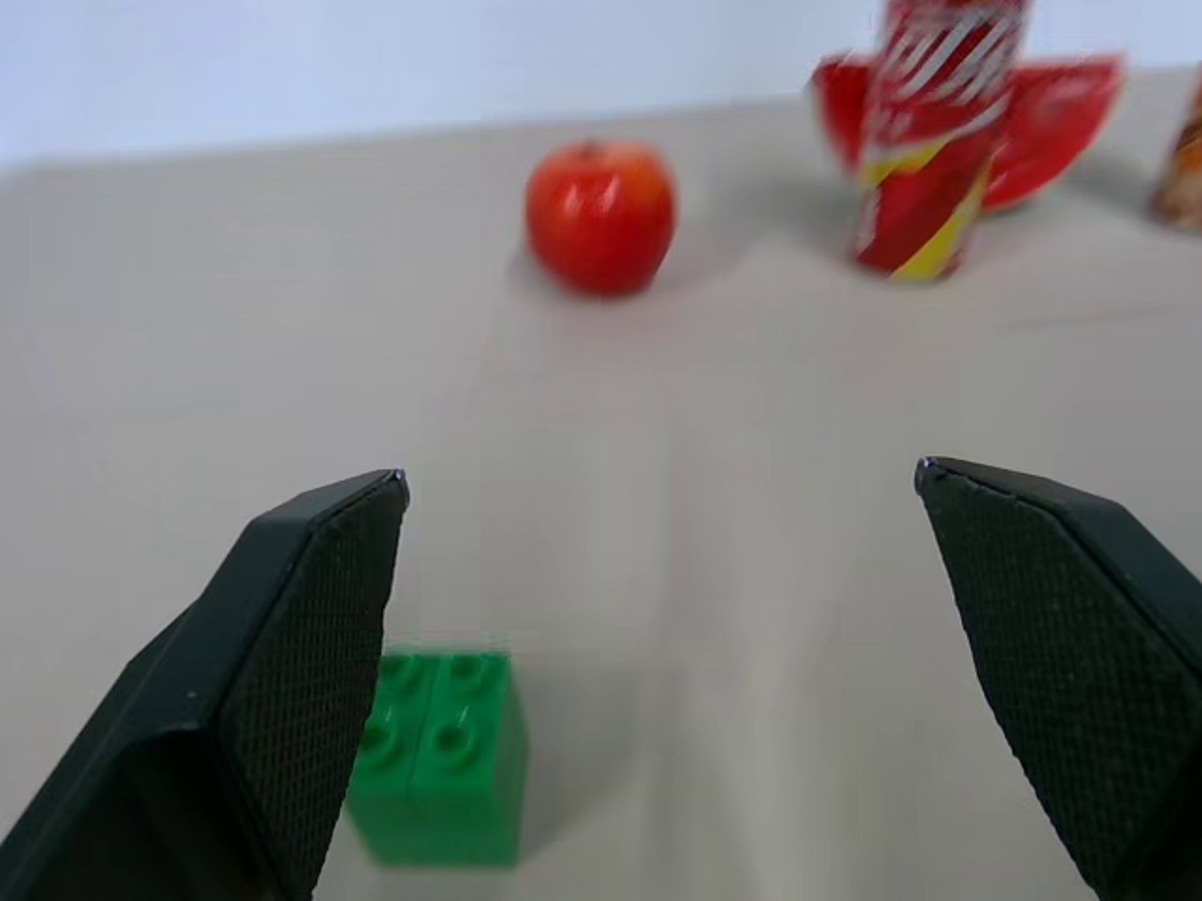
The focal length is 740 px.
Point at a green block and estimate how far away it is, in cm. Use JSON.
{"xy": [440, 764], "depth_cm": 13.8}
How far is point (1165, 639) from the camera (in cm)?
6.0
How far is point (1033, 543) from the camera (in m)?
0.076
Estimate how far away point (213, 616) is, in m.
0.064
